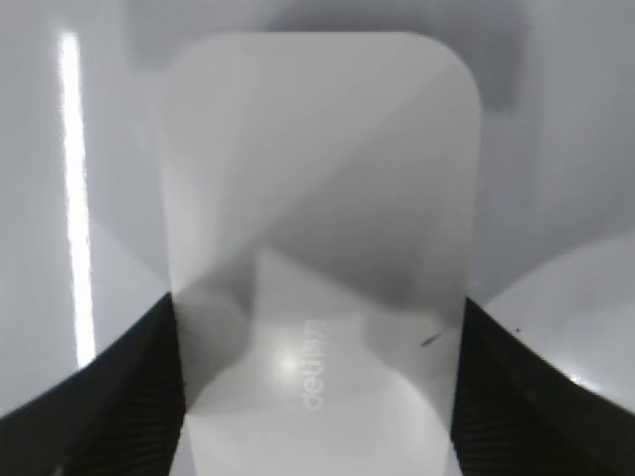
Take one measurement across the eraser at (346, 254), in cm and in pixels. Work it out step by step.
Real size ~ 6.1 cm
Opposite edges: (169, 254), (468, 254)
Size in the image = 468 - 169 = 299 px
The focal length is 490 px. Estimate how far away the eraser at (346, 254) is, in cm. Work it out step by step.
Depth = focal length * real size / size in the image = 490 * 6.1 / 299 = 10.0 cm
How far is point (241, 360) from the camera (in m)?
0.108
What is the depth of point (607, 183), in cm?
10.6
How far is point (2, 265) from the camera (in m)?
0.126
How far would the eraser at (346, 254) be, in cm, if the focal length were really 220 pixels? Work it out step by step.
Depth = focal length * real size / size in the image = 220 * 6.1 / 299 = 4.5 cm
